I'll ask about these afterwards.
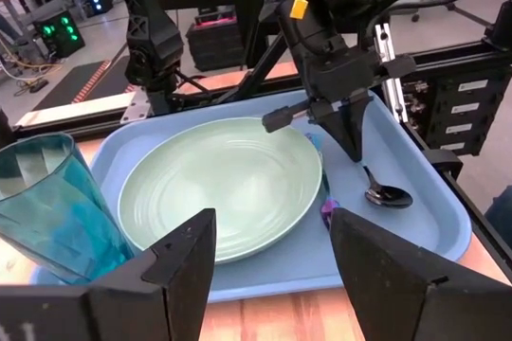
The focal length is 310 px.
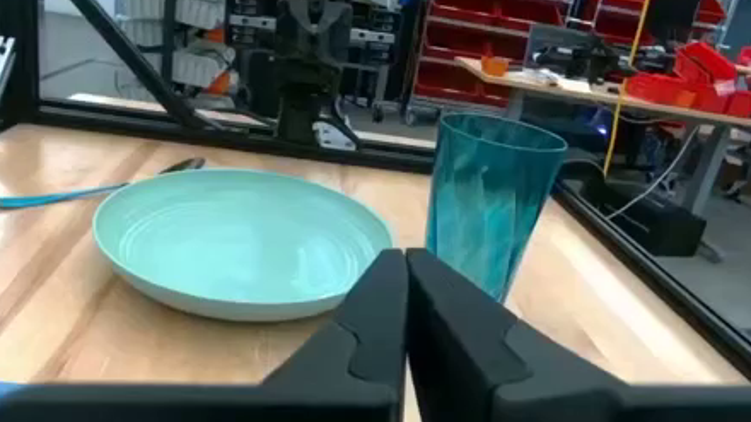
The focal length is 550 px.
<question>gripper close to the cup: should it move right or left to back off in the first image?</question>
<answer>right</answer>
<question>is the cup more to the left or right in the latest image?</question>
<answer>right</answer>
